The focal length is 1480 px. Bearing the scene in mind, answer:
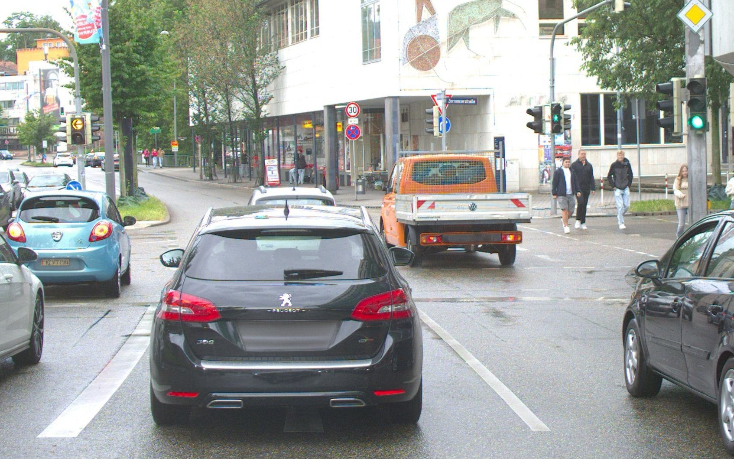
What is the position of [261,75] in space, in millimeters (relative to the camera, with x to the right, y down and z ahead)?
(-5580, -8043, 78234)

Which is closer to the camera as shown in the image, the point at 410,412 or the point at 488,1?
the point at 410,412

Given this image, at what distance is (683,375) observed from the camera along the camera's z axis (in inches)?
395

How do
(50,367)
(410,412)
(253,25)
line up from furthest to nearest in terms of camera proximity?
(253,25), (50,367), (410,412)

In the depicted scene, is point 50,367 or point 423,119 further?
point 423,119

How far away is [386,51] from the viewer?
56375mm

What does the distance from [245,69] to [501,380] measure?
67.9m

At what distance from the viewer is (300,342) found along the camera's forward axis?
29.1 feet

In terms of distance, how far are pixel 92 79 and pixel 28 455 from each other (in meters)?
40.6

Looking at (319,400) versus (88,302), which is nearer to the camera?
(319,400)

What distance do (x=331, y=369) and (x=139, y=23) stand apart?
131ft

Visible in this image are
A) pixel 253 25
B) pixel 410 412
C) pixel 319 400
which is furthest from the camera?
pixel 253 25

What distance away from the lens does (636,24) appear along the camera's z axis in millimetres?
42239

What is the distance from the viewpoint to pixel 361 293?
351 inches

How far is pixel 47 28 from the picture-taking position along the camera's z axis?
41369mm

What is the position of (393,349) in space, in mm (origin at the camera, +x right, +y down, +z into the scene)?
(158, 715, 8865)

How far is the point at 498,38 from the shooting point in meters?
55.6

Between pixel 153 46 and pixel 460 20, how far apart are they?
498 inches

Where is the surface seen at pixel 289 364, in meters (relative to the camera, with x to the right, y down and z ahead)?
(-0.46, 0.80, 8.87)

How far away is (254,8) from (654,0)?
1611 inches

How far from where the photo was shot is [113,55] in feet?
160

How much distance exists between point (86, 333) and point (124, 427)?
629 cm

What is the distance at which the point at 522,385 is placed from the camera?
1202 cm
